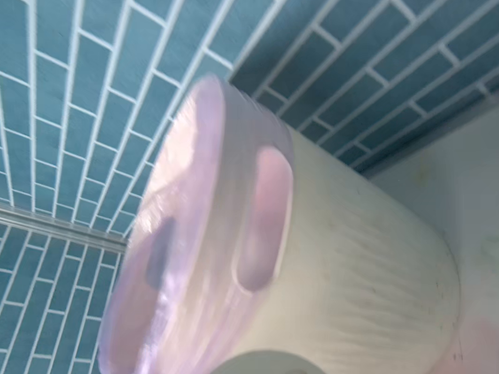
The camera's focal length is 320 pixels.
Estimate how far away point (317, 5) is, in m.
0.314
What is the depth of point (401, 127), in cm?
45.4
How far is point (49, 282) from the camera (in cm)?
75.4
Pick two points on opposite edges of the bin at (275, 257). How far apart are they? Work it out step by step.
Real span ≈ 37.8 cm
Edges: (132, 230), (451, 336)
Span in the image = √((451 − 132)² + (336 − 230)²) = 336 px
